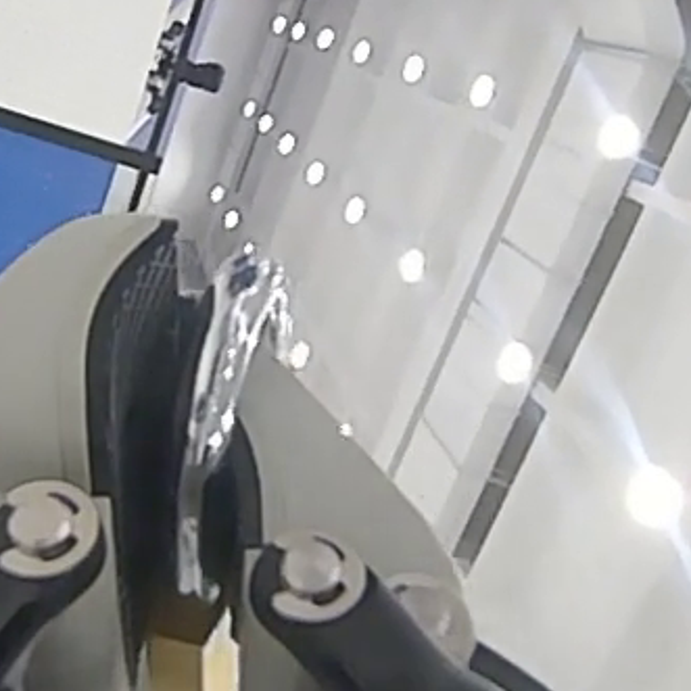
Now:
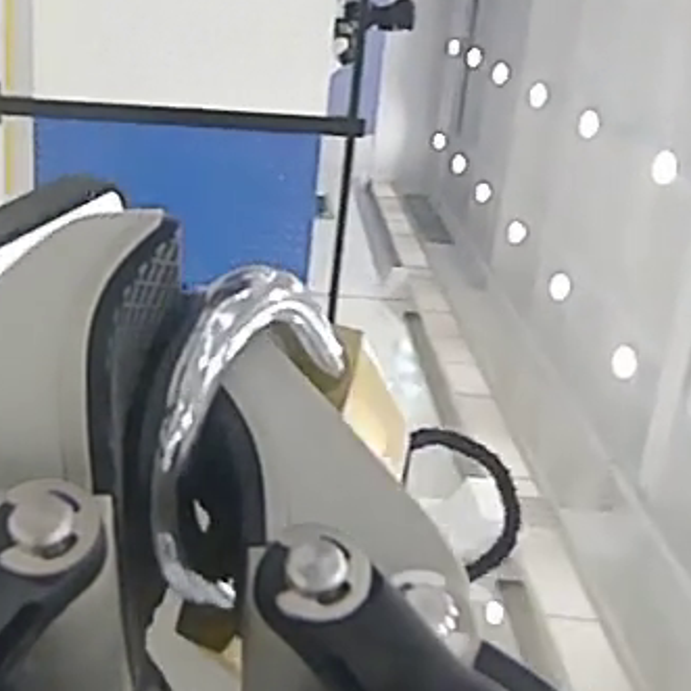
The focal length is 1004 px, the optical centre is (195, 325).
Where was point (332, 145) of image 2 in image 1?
[125, 174]
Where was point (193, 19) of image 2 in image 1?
[15, 19]
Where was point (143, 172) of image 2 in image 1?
out of view
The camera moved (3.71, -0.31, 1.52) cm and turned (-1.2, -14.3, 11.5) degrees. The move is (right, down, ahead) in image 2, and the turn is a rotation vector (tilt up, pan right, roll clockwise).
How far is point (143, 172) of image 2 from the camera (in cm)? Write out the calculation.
Same point in image 1: out of view, so can't triangulate
Depth by eye: about 319.2 cm
